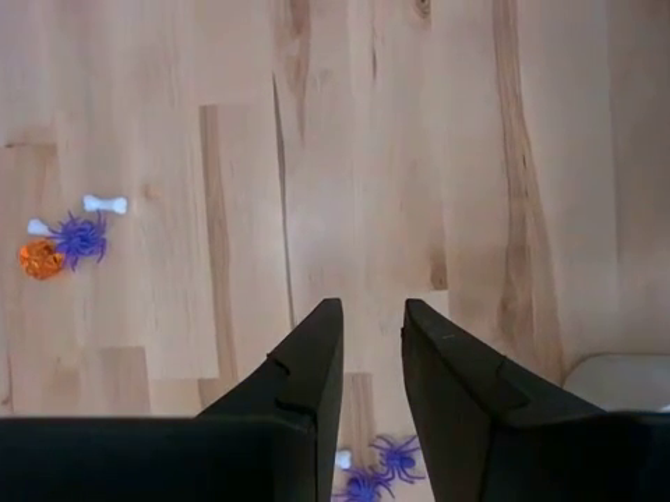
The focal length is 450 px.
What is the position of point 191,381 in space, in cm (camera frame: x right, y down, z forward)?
(-8.3, 7.5, 26.2)

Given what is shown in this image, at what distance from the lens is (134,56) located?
25.5cm

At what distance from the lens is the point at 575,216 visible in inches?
9.24

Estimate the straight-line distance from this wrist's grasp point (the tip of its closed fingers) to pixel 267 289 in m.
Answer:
0.15

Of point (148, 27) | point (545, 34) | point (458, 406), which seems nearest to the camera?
point (458, 406)

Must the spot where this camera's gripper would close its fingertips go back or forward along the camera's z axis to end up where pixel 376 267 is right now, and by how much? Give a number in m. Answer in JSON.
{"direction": "forward", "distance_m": 0.138}

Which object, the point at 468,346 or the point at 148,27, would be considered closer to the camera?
the point at 468,346

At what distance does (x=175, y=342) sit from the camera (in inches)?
10.29

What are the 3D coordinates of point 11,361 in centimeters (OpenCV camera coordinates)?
(-19.6, 6.7, 27.3)

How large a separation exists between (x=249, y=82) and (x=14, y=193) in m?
0.15

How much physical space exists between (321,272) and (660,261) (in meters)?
0.18

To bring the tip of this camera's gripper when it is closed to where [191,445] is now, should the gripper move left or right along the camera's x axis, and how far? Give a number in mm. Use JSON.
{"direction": "left", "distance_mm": 22}

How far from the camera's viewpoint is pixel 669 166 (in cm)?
22.9

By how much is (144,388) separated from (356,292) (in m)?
0.14

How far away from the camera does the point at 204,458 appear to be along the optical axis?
1.37 inches

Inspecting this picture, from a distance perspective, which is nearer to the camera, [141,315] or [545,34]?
[545,34]

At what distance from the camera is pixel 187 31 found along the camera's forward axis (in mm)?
251

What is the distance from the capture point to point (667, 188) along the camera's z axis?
22.9cm

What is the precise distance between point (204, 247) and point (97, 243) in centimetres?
6.3

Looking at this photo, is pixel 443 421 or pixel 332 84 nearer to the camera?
pixel 443 421

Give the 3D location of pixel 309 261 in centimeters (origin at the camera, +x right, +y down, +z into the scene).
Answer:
(-1.4, 0.6, 25.1)

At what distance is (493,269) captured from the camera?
0.24 metres

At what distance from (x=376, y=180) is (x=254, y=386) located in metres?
0.19

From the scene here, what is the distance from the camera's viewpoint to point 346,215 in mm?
247

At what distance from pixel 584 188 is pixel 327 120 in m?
0.14

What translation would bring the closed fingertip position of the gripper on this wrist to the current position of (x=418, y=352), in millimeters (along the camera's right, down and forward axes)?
(6, 3, -18)

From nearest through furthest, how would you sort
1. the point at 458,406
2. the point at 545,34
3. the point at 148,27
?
the point at 458,406 → the point at 545,34 → the point at 148,27
